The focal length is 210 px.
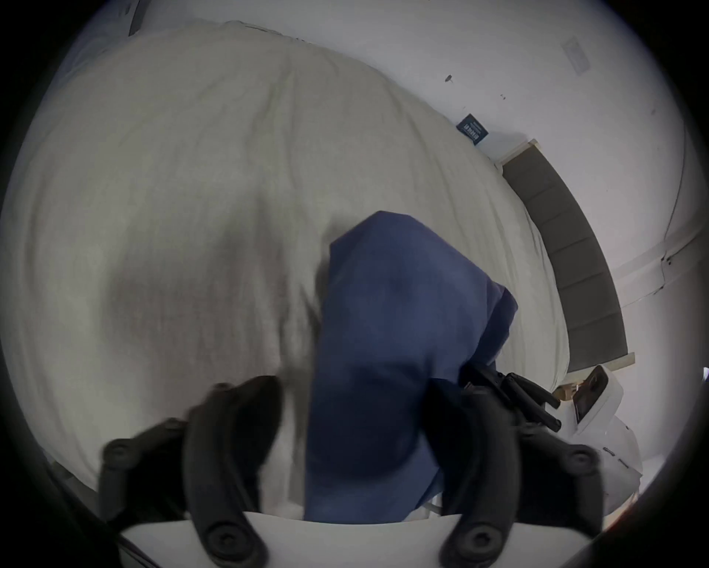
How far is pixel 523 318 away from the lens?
13.15 inches

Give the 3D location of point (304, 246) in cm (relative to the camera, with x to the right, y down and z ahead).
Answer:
(-3.2, -2.5, 13.1)

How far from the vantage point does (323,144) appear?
17.2 centimetres

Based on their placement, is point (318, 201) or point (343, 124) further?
point (343, 124)

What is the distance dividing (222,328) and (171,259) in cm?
4.9

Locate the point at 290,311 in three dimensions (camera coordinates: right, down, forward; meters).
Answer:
(-0.036, 0.015, 0.115)

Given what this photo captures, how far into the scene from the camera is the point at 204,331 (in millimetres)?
87

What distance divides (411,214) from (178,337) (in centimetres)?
22.2

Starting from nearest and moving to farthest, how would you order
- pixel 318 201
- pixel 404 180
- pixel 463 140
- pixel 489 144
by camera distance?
1. pixel 318 201
2. pixel 404 180
3. pixel 463 140
4. pixel 489 144

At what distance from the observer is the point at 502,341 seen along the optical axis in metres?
0.157

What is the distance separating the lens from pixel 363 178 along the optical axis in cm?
18.6

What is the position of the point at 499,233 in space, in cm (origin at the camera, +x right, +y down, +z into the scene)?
(32.1, -11.4, 38.7)

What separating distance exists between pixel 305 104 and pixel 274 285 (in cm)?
22.0

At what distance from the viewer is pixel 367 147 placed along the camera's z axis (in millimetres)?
209

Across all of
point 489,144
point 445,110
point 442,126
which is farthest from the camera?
point 489,144

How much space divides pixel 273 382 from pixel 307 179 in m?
0.143

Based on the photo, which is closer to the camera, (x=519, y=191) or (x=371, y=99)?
(x=371, y=99)

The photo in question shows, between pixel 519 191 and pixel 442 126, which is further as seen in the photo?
pixel 519 191

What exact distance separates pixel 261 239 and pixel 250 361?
0.230 feet

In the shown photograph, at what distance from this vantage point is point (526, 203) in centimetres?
75.4

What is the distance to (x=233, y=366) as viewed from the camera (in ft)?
0.295

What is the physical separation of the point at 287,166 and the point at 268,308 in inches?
4.36

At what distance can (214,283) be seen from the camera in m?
0.096
